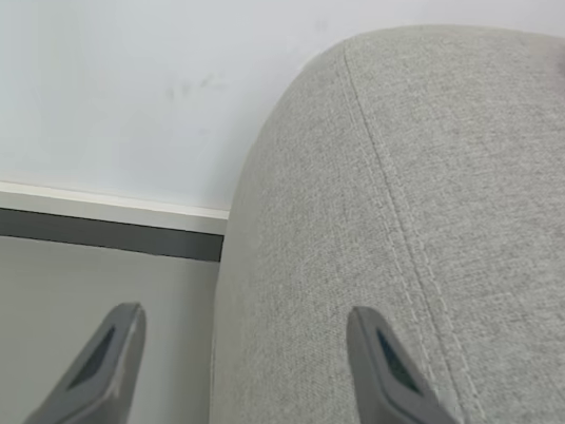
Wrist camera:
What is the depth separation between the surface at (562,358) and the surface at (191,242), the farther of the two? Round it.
46 cm.
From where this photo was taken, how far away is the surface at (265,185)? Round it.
Estimated at 27 cm.
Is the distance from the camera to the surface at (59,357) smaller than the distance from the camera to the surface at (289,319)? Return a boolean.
false
